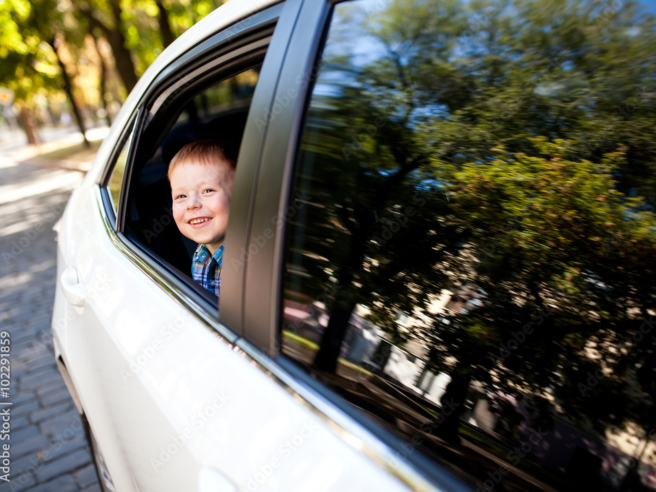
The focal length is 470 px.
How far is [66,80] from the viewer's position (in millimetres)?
20262

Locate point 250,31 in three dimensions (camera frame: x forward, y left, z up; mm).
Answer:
(1219, 201, 558)

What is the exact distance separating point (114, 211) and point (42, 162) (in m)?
21.7

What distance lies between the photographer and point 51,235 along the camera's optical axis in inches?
314

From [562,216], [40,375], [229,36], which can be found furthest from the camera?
[40,375]

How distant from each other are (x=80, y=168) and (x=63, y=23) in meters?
8.09

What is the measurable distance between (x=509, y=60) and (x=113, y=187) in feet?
6.10

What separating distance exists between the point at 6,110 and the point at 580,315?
31.1 meters

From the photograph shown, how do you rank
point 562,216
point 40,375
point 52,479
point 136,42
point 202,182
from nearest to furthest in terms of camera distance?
point 562,216 → point 202,182 → point 52,479 → point 40,375 → point 136,42

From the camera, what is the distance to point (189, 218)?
177 centimetres

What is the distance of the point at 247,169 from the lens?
1.10 meters

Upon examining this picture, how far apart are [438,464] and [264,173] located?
0.67 m

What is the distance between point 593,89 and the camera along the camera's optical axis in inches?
34.9

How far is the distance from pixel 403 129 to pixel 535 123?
0.89 ft

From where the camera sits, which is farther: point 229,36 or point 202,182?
point 202,182

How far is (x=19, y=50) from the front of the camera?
46.4ft

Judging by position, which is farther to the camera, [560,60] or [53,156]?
[53,156]

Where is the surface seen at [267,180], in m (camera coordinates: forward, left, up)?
(1.03, 0.13, 0.14)

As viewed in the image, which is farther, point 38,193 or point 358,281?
point 38,193

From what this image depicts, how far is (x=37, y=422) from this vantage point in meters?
3.04

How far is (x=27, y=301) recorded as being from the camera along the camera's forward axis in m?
5.06

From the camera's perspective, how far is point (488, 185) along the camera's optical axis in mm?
957

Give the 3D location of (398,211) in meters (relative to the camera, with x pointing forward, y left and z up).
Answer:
(0.99, -0.15, 0.07)
